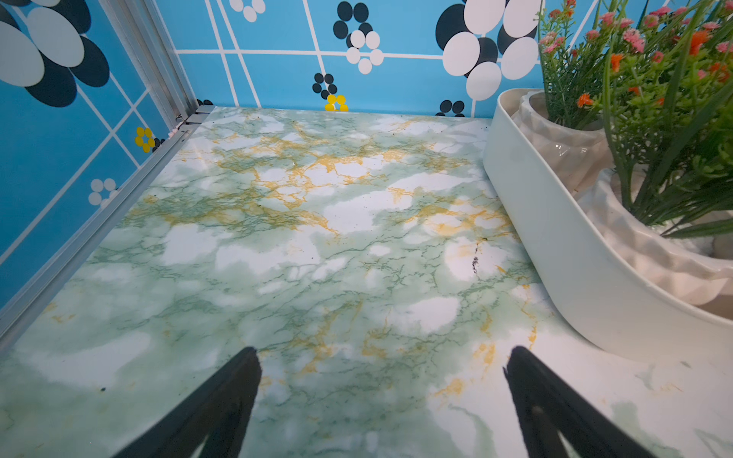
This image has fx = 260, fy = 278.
gripper advance needed to reach the orange-flowered potted gypsophila at [657, 205]: 84 mm
gripper approach distance the pink-flowered potted gypsophila at [561, 128]: 168 mm
the orange-flowered potted gypsophila at [657, 205] left/right of gripper: right
the pink-flowered potted gypsophila at [561, 128] offset from gripper (L/R): right by 159 mm
up-down alignment to the orange-flowered potted gypsophila at [657, 205], tool frame: up by 20 mm
